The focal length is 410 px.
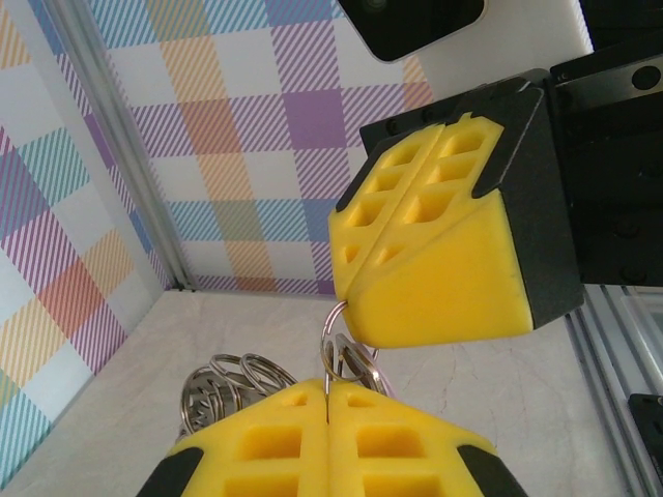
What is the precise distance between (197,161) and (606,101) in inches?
26.14

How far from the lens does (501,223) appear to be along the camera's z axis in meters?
0.081

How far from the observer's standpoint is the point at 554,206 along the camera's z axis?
0.097 m

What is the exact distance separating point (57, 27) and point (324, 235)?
503 mm

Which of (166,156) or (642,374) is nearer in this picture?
(642,374)

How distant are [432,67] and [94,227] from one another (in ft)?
2.140

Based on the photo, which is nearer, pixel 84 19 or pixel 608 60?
pixel 608 60

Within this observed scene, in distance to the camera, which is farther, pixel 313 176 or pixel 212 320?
pixel 212 320

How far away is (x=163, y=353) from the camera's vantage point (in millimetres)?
662

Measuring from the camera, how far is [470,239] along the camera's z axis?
0.268 feet

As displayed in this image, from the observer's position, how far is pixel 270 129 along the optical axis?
24.99 inches

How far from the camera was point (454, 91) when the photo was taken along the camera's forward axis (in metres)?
0.150

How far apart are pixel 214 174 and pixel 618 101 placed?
0.658 meters

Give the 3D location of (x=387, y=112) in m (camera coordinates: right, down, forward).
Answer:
(0.089, -0.196, 0.580)

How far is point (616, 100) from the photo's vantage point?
0.365ft

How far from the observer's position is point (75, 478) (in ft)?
1.649

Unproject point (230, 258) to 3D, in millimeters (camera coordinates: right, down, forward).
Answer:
(-189, 17, 809)

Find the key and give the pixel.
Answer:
[367,366]
